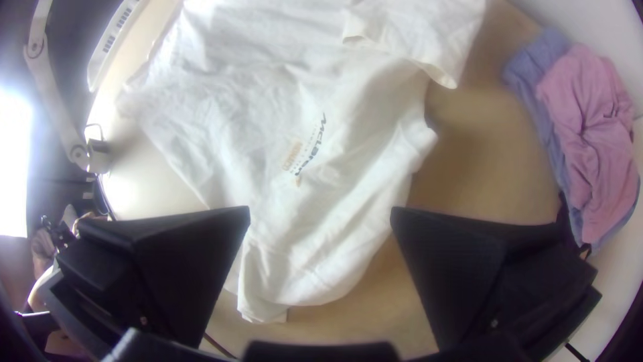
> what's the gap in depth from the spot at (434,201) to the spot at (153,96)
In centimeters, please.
11.7 centimeters.
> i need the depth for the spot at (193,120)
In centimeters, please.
31.3 centimeters.
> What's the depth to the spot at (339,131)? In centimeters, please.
23.7 centimeters.
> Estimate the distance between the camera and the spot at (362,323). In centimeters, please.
22.8 centimeters.
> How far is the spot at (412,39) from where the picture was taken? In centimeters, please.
21.1 centimeters.
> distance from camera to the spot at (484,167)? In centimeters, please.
22.2 centimeters.
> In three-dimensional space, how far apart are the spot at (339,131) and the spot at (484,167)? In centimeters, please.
17.8 centimeters.
